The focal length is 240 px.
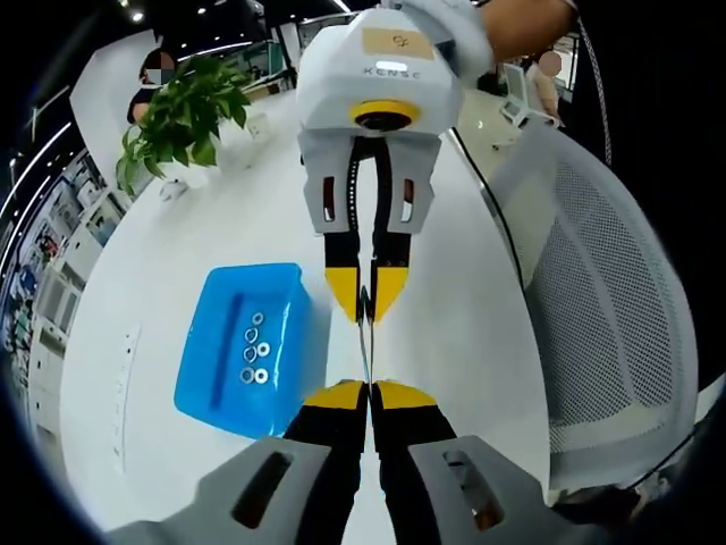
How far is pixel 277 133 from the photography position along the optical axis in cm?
61.4

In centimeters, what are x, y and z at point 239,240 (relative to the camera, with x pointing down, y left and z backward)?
(-5.4, 20.6, -34.3)

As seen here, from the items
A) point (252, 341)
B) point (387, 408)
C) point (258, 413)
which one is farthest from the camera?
point (252, 341)

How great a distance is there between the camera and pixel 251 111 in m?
0.96

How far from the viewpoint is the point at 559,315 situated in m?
0.22

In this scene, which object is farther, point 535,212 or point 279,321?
point 535,212

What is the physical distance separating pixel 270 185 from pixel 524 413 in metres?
0.53

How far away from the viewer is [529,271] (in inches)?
11.36

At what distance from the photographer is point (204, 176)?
18.87 inches

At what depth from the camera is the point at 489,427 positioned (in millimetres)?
167

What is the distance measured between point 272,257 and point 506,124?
3.27m

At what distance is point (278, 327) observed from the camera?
0.807ft

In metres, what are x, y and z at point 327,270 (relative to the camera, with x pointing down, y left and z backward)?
(-0.002, 0.026, -0.150)

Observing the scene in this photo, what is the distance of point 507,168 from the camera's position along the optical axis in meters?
0.29

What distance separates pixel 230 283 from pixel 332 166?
206mm

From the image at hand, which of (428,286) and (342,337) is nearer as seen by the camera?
(342,337)

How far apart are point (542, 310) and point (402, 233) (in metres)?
0.24
